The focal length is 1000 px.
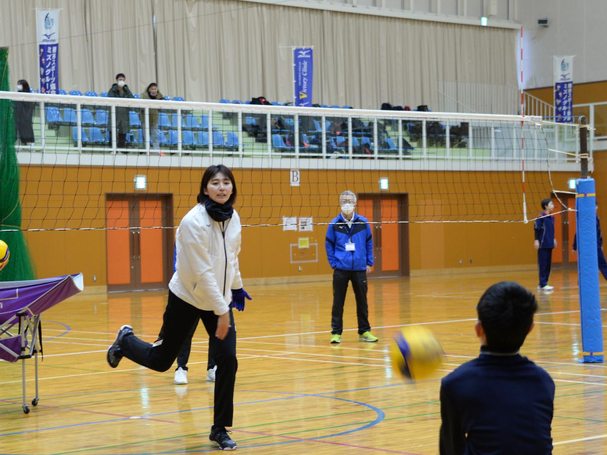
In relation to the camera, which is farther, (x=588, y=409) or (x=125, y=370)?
(x=125, y=370)

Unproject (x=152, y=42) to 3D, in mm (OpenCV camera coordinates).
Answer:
(-4197, -5123, 27640)

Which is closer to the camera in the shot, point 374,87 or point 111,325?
point 111,325

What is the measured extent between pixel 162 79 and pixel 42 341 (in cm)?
1573

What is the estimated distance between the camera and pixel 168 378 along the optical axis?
9428 mm

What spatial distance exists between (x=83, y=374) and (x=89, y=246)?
1372cm

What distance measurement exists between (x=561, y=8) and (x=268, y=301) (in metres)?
18.8

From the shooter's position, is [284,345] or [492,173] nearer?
[284,345]

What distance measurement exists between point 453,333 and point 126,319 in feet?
19.0

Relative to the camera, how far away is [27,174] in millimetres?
21222

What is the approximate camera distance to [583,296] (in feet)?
32.1

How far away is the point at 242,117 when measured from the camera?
79.9ft

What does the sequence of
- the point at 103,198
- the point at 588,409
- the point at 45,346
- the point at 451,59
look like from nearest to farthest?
the point at 588,409, the point at 45,346, the point at 103,198, the point at 451,59

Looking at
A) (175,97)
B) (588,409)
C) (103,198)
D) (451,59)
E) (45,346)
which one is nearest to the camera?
(588,409)

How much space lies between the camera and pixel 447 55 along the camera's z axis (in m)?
33.7

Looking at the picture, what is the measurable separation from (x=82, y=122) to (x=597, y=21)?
1854 centimetres

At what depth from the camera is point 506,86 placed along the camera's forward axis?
115ft

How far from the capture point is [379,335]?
12.9 metres

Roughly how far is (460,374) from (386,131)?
24314 millimetres

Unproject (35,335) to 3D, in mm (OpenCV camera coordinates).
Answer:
(-2039, 821, 7515)

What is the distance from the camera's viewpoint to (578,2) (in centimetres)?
3327

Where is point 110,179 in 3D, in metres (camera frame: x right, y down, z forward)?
(-4.42, -1.10, 22.82)

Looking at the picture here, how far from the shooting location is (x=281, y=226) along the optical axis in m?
26.2
